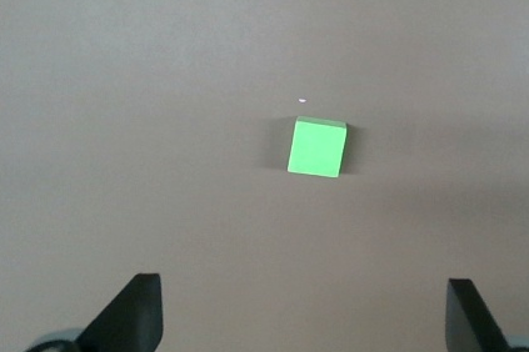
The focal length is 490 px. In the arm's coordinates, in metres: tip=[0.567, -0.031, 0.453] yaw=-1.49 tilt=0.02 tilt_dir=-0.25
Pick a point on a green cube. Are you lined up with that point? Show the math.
Green cube: at (319, 139)
Spot straight below the gripper: (324, 150)
Gap right in the image ≈ -0.006 m
Gap up in the image ≈ 0.014 m
Image right, in the arm's axes = (cos(yaw), sin(yaw)) = (cos(-1.49), sin(-1.49)) = (0.081, -0.997)
Image up, in the arm's axes = (-sin(yaw), cos(yaw)) = (0.997, 0.081)
Move = gap right × image right + gap up × image up = -0.006 × (0.081, -0.997) + 0.014 × (0.997, 0.081) = (0.013, 0.007) m
New position = tip + move = (0.567, -0.031) + (0.013, 0.007) = (0.580, -0.024) m
Distance to move = √(0.013² + 0.007²) = 0.015 m
Lined up (within 0.02 m)? 0.015 < 0.02, so yes
